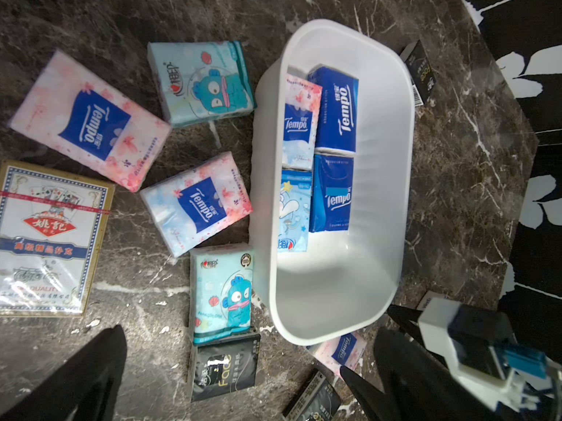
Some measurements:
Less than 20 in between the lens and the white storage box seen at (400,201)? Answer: yes
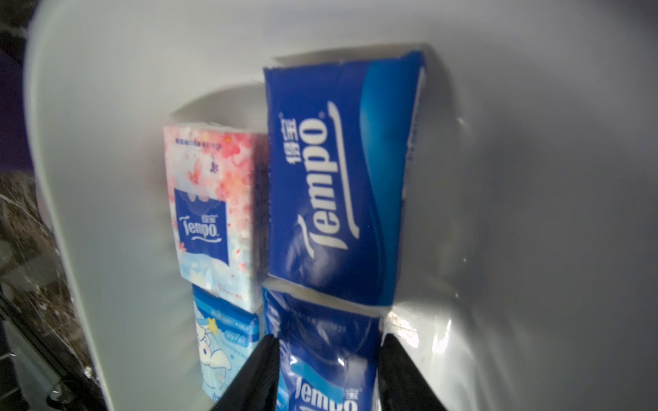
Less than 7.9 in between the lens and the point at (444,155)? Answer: yes
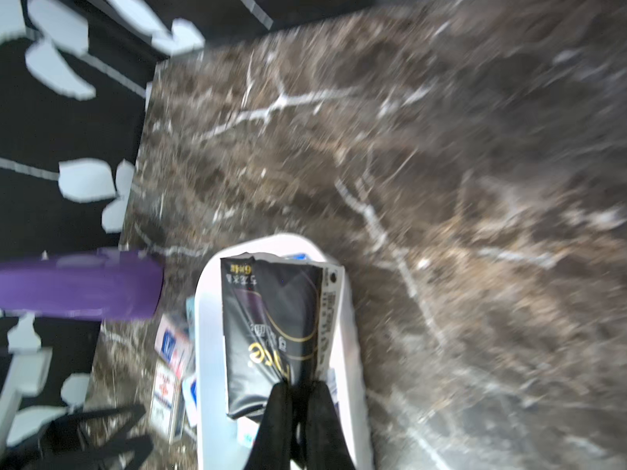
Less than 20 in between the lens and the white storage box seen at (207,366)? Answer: yes
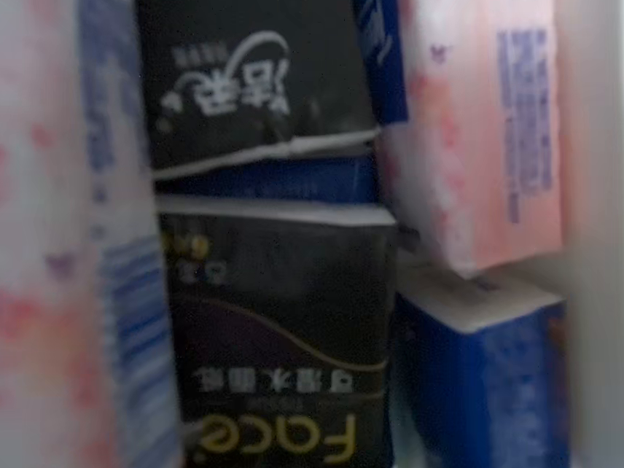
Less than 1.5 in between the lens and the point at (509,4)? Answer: no
